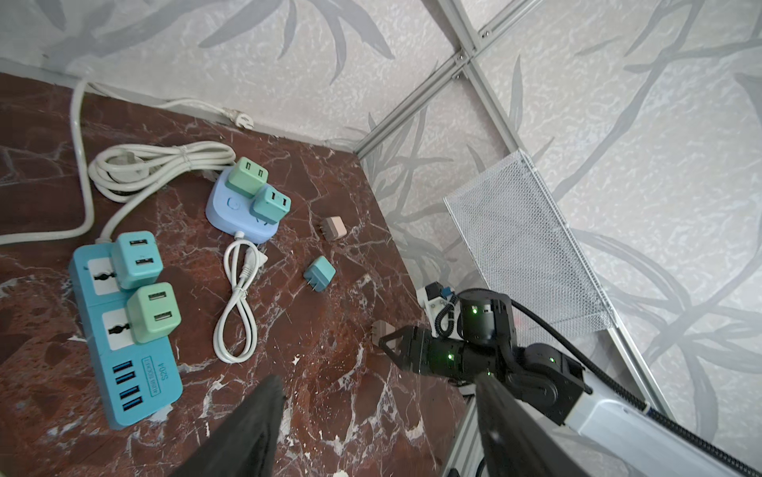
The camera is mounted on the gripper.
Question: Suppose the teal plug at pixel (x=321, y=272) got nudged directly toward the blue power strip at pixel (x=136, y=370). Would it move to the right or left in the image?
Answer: left

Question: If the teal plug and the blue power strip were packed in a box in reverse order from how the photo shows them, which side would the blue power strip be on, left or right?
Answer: right

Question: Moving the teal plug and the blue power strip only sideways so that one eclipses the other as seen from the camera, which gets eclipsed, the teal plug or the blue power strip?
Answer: the teal plug

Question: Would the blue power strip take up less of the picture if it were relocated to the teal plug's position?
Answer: yes

